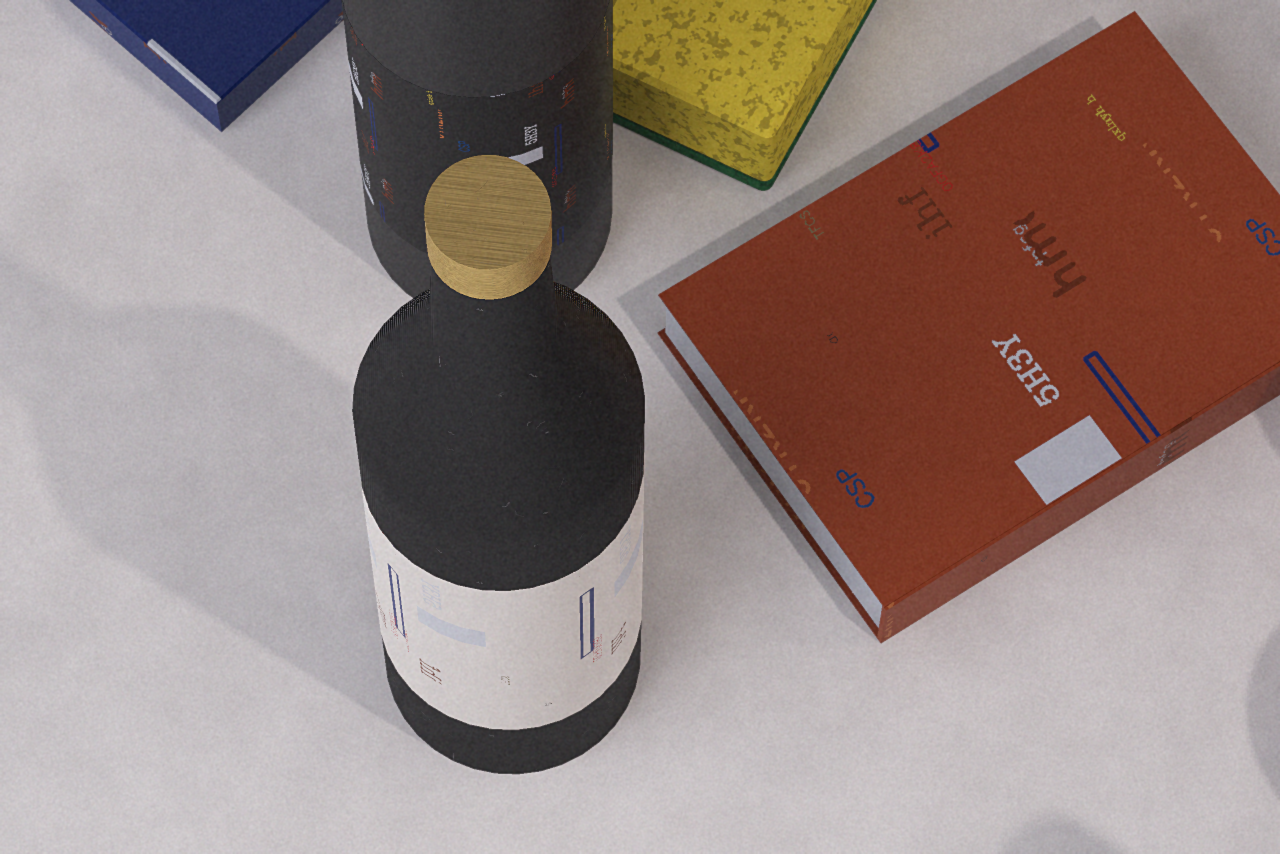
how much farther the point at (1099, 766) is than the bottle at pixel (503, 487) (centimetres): 19
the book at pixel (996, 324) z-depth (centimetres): 137
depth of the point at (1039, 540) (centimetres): 137
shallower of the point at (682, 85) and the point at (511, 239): point at (511, 239)
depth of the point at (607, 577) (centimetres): 123
